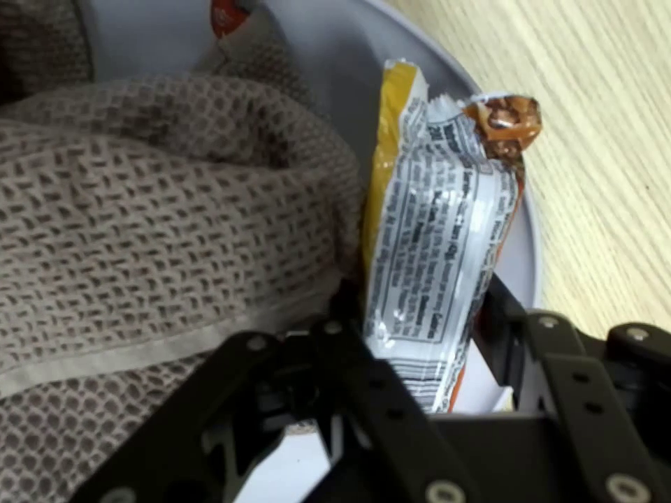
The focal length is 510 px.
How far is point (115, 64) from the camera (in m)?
0.172
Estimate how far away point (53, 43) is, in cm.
16.5
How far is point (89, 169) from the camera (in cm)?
12.7
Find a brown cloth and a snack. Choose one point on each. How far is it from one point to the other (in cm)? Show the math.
Brown cloth: at (112, 221), depth ≈ 13.1 cm
Snack: at (448, 165), depth ≈ 12.5 cm
Offset across the image ≈ 8.6 cm
Depth offset = 13.1 − 12.5 = 0.6 cm
Straight-line distance = √(offset across the image² + depth offset²) = √(8.6² + 0.6²) = 8.6 cm
